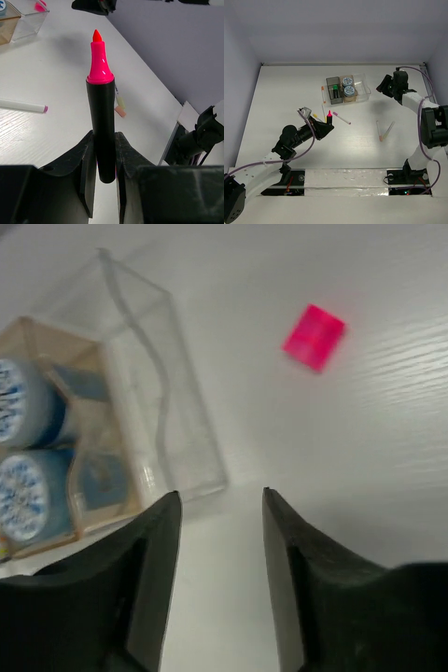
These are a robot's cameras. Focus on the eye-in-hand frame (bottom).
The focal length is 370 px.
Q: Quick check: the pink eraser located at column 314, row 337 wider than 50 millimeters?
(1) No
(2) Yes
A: 1
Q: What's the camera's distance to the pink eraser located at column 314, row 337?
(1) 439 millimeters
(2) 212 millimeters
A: 2
